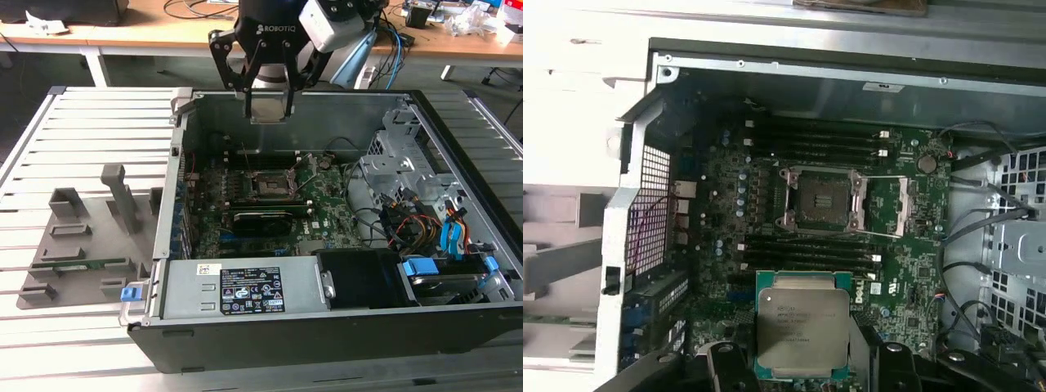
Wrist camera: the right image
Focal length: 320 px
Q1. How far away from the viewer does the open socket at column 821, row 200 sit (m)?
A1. 0.371 meters

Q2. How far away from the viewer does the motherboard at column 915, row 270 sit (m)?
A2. 0.373 meters

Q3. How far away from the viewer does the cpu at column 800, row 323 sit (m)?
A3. 0.146 meters

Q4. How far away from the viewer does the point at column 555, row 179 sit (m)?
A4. 0.390 meters

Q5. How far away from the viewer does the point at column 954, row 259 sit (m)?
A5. 0.383 meters

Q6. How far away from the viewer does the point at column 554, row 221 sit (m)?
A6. 0.384 meters

